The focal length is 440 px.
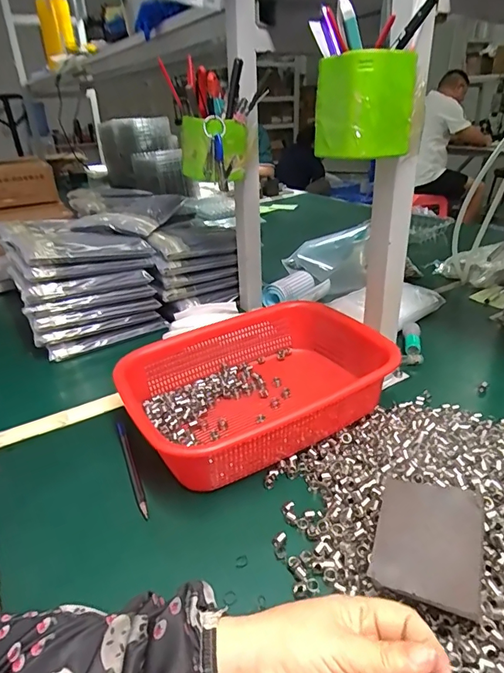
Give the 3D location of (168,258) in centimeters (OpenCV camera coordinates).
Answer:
(-13.3, -12.3, 70.6)

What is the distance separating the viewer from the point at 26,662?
0.794 feet

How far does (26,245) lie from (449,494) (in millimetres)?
673

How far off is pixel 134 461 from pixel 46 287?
12.68 inches

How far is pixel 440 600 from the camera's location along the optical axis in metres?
0.280

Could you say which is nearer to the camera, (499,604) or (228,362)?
(499,604)

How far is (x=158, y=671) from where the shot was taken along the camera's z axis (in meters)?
0.226

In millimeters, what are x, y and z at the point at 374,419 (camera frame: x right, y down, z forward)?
(136, 91, 492)

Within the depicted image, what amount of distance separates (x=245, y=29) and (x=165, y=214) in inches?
12.92

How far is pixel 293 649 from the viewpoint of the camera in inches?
9.24

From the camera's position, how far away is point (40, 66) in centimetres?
217.1

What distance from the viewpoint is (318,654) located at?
9.08 inches

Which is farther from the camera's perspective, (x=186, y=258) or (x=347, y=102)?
(x=186, y=258)

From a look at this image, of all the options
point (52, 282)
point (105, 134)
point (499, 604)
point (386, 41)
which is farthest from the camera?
point (105, 134)

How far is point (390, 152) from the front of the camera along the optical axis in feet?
1.306

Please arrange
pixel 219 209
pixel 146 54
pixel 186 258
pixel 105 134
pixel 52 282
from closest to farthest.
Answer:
pixel 52 282 < pixel 186 258 < pixel 146 54 < pixel 219 209 < pixel 105 134

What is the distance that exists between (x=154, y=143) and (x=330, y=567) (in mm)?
2072

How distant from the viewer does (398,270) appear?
19.82 inches

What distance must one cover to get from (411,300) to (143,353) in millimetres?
423

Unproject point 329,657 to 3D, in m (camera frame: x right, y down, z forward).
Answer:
(0.040, 0.167, 0.231)

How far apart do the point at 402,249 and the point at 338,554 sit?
1.039ft

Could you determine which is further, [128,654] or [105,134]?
[105,134]

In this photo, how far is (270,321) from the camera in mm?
598
